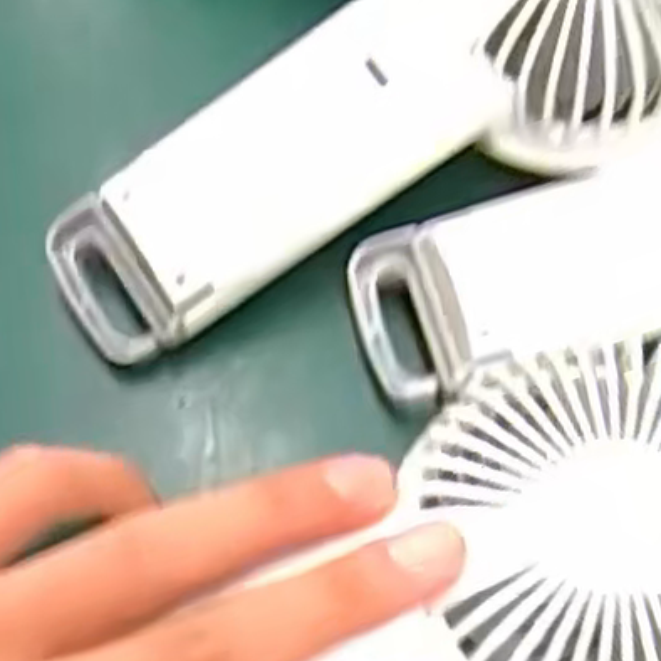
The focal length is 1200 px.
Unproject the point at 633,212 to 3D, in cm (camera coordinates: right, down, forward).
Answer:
(6.8, -2.6, 27.5)

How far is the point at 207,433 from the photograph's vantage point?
0.279 meters

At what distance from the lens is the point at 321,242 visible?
0.278 meters

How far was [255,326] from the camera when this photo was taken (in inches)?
11.24

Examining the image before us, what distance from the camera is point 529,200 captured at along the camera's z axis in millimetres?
279

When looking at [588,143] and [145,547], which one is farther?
[588,143]

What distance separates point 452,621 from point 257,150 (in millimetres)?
112

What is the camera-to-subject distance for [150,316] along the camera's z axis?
0.893 feet

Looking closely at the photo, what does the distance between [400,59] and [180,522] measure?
0.112 meters

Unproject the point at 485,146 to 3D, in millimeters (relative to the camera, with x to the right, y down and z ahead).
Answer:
(35, -42, 278)

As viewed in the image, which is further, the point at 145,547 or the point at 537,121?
the point at 537,121

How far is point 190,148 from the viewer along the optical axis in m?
0.274

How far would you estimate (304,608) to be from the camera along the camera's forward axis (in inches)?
8.53

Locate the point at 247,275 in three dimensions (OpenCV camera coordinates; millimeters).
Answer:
(-19, -12, 276)

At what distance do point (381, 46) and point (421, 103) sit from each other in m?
0.015

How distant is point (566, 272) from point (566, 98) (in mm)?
39

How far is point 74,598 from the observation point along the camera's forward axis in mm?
220

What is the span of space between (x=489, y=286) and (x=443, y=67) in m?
0.050

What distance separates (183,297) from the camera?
27.1 centimetres

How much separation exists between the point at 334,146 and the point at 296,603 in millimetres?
105
